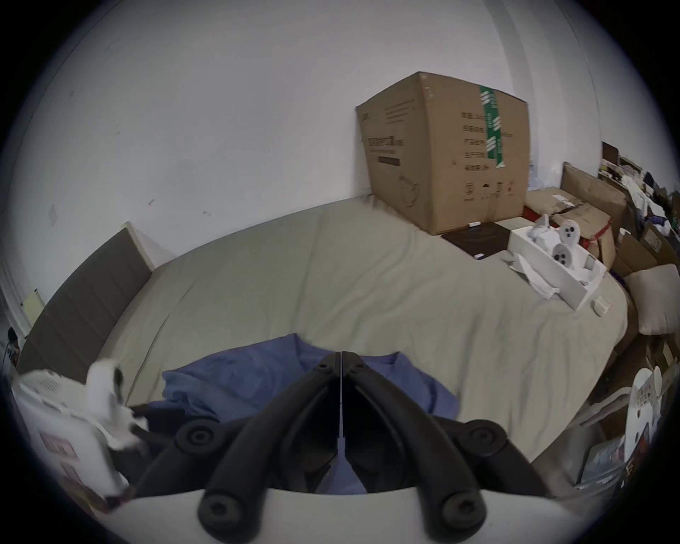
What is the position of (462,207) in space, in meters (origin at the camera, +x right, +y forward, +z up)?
(0.400, 0.554, 0.212)

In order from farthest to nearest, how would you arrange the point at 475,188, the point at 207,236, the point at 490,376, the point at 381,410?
1. the point at 207,236
2. the point at 475,188
3. the point at 490,376
4. the point at 381,410

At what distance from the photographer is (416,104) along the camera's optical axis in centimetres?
40.0

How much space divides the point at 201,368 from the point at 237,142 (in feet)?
3.268

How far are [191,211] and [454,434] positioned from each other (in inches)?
50.90

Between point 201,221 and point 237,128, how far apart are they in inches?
21.62

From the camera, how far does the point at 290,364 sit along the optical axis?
1.069ft

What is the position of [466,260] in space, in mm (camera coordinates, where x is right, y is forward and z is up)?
(331, 456, 30)

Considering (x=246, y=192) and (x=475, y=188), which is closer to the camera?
(x=475, y=188)

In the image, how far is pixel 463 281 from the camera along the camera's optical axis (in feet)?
1.326

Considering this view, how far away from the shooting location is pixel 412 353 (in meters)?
0.303

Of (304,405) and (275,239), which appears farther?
(275,239)

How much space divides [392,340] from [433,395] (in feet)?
0.398

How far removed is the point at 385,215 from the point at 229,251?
2.249 ft

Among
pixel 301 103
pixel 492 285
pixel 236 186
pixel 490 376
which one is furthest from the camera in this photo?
pixel 236 186

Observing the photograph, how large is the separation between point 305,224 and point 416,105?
2.059 ft

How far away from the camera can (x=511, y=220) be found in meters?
0.579

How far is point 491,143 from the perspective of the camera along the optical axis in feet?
1.420

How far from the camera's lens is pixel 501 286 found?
361 mm

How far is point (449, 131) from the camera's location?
1.346 feet

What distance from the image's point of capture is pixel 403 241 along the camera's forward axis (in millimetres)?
584

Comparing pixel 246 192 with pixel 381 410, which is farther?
pixel 246 192

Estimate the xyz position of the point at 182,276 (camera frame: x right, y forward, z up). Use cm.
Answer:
(-72.0, 73.5, -1.6)
